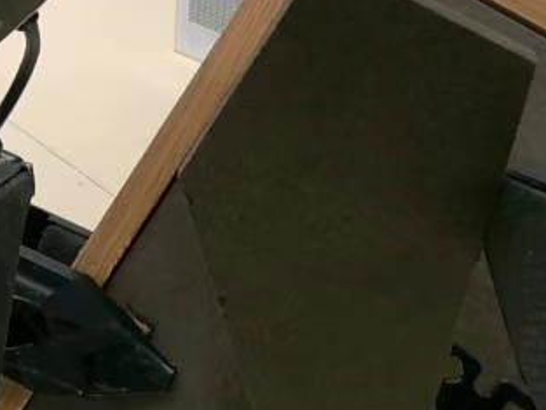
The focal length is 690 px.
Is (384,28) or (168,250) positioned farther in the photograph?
(168,250)

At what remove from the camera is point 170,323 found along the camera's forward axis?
0.170 metres

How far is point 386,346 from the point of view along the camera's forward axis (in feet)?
0.401

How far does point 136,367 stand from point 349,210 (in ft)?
0.283

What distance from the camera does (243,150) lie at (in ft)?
0.340

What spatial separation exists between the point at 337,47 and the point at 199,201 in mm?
34

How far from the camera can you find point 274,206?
0.109 meters

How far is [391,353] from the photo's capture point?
12.3 cm

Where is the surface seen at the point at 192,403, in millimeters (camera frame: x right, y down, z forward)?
(-20, 48, 171)

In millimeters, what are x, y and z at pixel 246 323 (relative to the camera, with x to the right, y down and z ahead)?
(-5, 20, 121)

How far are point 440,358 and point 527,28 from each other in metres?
0.067

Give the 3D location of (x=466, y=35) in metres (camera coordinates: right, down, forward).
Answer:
(0.026, -0.023, 0.092)

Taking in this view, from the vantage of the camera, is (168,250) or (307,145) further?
(168,250)

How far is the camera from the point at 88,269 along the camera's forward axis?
0.171 m

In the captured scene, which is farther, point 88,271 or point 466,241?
point 88,271

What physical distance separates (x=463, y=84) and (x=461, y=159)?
0.011m

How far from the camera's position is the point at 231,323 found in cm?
12.2

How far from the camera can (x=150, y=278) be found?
168 millimetres

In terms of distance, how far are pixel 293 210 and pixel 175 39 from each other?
0.498 meters

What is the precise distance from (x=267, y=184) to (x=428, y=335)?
0.126 ft

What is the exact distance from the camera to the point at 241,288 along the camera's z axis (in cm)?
11.8
